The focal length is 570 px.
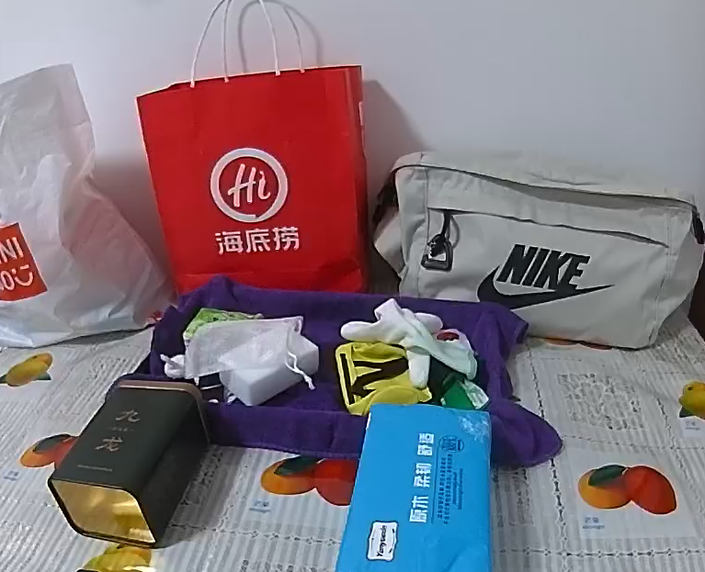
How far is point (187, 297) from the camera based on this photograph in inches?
25.76

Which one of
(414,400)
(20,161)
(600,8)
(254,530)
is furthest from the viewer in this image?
(600,8)

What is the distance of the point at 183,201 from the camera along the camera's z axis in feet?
2.029

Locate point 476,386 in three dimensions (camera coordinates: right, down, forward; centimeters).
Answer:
(10.5, 8.3, 46.7)

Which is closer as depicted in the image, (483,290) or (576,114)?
(483,290)

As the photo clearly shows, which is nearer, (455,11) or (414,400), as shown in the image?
(414,400)

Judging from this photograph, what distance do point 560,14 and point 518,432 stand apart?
51.5 cm

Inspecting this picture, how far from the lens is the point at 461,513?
11.88 inches

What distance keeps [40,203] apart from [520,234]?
1.638ft

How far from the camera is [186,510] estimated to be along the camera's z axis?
38.9cm

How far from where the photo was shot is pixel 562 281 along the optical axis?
1.831 feet

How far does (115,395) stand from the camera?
16.73 inches

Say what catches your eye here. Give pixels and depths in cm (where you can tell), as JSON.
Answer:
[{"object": "dark tea tin", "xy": [130, 459], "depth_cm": 35.4}, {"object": "blue tissue pack", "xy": [419, 510], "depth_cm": 30.6}, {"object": "mesh pouch", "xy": [240, 344]}, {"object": "purple towel", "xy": [267, 427], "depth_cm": 44.0}]

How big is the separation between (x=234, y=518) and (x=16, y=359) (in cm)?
41.1

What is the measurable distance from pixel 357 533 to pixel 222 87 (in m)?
0.462

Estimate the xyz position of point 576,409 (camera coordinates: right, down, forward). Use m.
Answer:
(0.203, 0.104, 0.474)

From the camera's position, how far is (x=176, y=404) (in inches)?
16.16

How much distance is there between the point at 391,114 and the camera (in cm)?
68.2
